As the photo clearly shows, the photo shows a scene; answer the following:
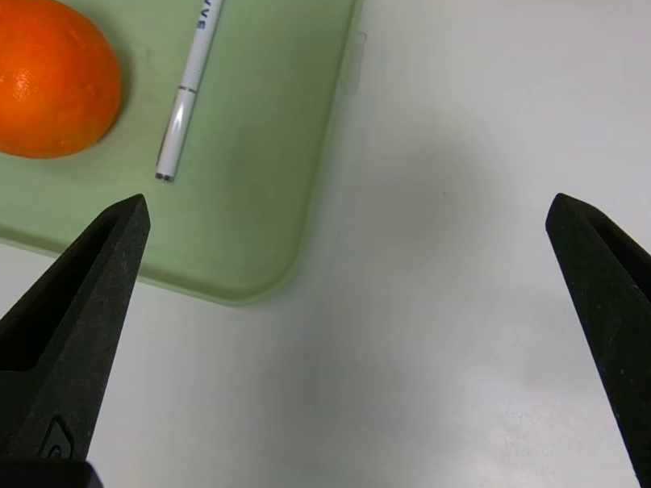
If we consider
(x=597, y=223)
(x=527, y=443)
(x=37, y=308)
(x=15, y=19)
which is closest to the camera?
(x=37, y=308)

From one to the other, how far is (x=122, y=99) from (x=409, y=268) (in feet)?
0.565

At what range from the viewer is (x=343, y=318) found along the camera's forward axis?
24.8 centimetres

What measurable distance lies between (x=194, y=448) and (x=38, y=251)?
0.132 meters

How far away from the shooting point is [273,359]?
254mm

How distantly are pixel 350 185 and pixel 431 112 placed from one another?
51mm

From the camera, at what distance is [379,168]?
24.8 cm

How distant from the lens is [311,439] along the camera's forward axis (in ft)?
0.816

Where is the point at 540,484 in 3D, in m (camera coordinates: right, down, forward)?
(0.093, 0.104, 0.231)

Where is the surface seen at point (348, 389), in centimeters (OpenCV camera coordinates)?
(1.0, 6.8, 24.7)

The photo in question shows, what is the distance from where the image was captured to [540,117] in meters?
0.237

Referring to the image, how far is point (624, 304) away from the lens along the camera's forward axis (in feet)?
0.294

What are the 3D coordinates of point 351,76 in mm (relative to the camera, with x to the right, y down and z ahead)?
(12, -81, 252)

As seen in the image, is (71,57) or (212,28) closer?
(71,57)

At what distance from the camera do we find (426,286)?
24.2 centimetres

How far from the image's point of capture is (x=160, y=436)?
0.262 metres

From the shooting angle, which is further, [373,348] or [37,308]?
[373,348]

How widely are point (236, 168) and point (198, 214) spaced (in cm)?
3.0

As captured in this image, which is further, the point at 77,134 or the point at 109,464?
the point at 109,464

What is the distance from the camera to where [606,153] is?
23.2 centimetres

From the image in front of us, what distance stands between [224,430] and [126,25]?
0.711 feet

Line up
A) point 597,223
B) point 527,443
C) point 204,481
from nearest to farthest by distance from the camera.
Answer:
1. point 597,223
2. point 527,443
3. point 204,481

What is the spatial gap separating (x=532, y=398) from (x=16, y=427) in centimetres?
21.8
